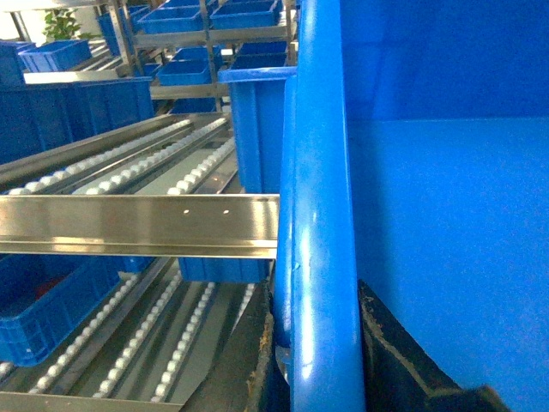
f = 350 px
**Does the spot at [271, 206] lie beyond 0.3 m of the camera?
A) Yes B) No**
A

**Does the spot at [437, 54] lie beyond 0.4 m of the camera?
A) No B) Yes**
A

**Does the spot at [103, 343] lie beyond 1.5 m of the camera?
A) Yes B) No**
B

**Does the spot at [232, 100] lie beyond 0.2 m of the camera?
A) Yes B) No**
A

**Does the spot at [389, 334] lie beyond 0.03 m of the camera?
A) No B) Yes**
B

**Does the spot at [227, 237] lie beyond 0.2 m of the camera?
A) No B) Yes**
B

